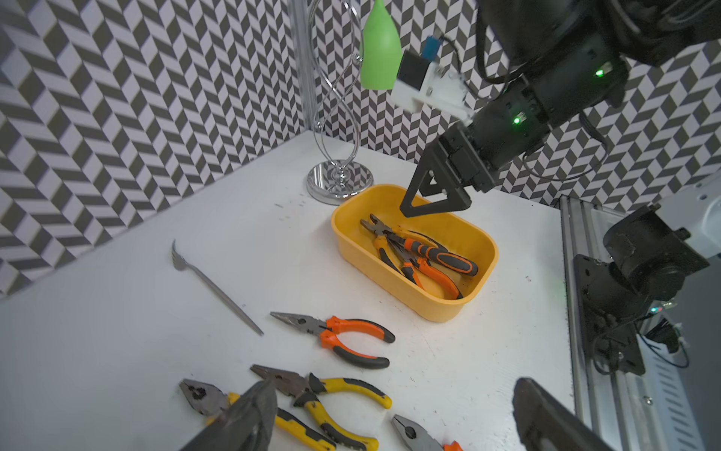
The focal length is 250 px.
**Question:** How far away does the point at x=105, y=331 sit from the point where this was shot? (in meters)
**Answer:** 0.31 m

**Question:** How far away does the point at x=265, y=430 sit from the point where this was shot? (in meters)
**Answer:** 0.09 m

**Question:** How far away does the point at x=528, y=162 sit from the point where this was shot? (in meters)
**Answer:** 0.59 m

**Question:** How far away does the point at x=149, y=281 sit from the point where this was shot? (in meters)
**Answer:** 0.36 m

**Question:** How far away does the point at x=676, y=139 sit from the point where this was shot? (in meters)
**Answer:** 0.47 m

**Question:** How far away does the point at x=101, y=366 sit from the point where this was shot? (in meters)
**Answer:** 0.28 m

